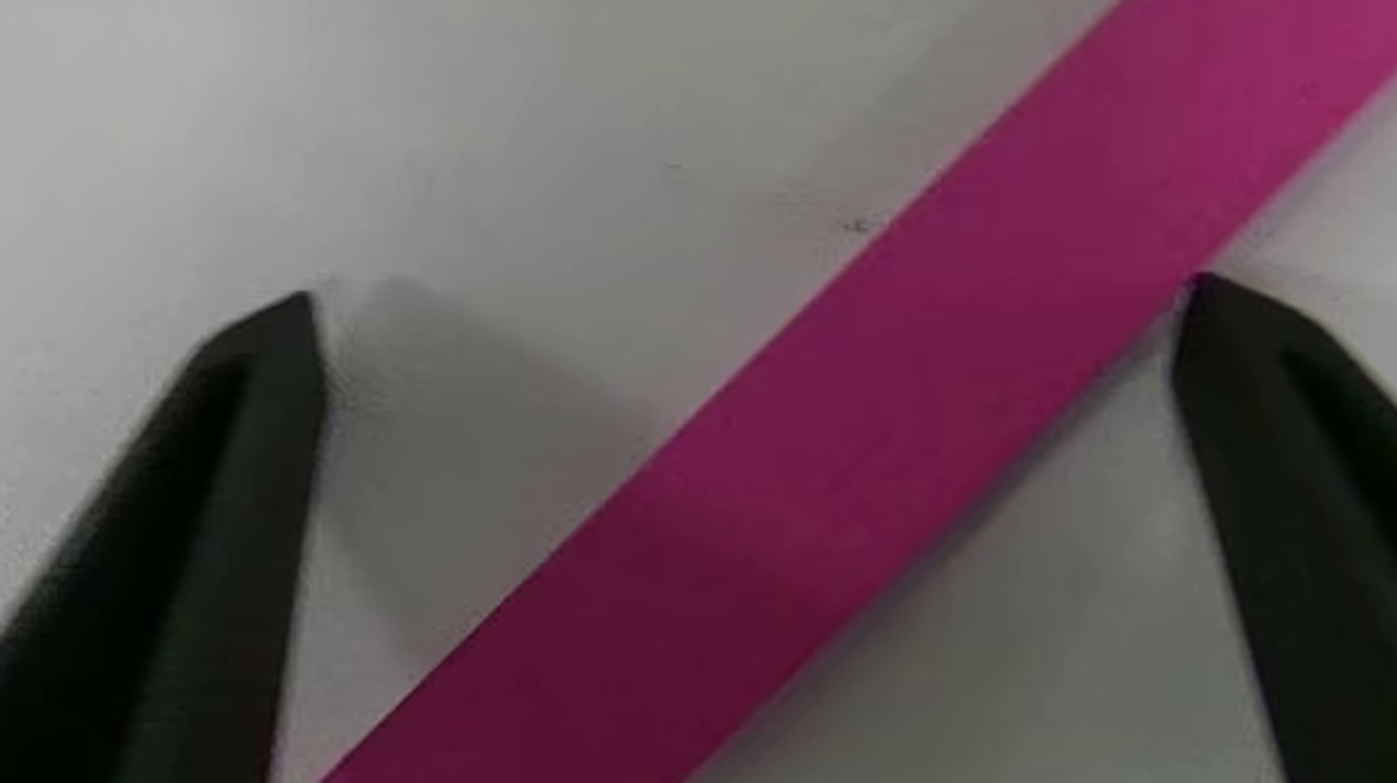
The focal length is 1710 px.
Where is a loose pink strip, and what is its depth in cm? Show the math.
Location: (871, 446)
Opposite edges: (745, 364), (929, 551)
Span in the image = sqrt((929 - 745)**2 + (551 - 364)**2) = 262 px
Actual span ~ 1.8 cm
Distance = focal length * actual span / span in the image = 1710 * 1.8 / 262 = 11.7 cm
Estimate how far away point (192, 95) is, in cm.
12.8
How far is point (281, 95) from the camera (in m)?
0.127
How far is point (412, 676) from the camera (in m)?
0.124
